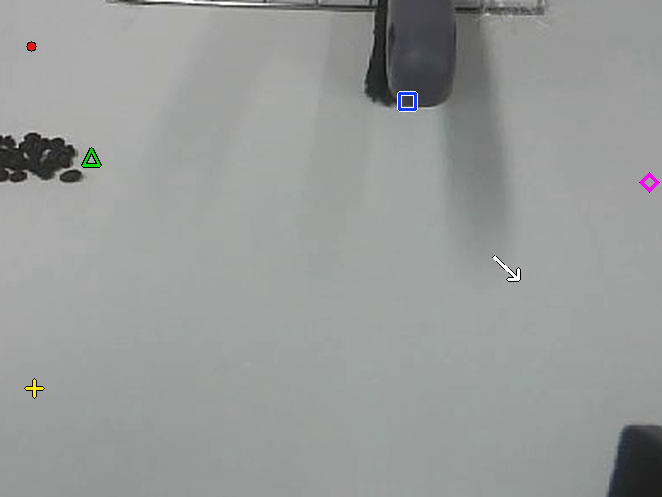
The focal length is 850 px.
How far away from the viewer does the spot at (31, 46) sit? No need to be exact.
56 cm
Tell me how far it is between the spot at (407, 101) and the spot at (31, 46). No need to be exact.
32 cm
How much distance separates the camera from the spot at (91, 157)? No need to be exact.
49 cm
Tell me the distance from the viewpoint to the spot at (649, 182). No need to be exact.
47 cm
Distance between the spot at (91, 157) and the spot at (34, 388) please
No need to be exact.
15 cm
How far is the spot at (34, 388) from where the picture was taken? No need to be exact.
39 cm
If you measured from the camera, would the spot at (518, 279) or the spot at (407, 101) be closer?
the spot at (407, 101)
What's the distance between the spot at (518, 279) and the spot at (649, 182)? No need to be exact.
10 cm
